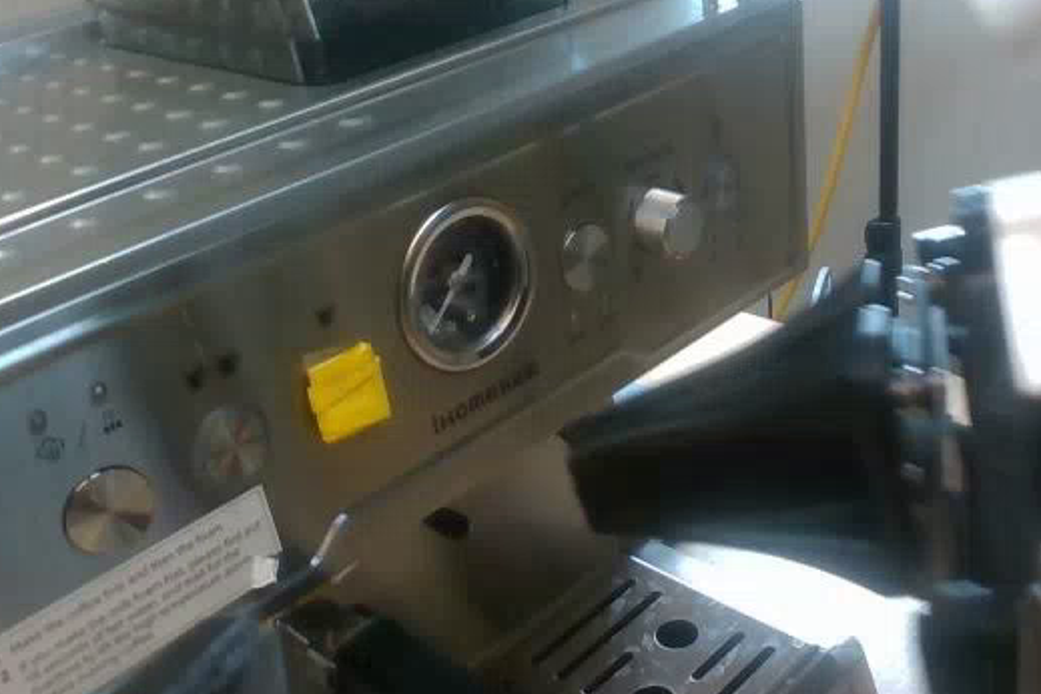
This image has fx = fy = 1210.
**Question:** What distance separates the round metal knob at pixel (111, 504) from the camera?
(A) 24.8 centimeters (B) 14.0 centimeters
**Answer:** (A) 24.8 centimeters

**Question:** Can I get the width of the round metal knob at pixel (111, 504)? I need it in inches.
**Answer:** 0.7 inches.

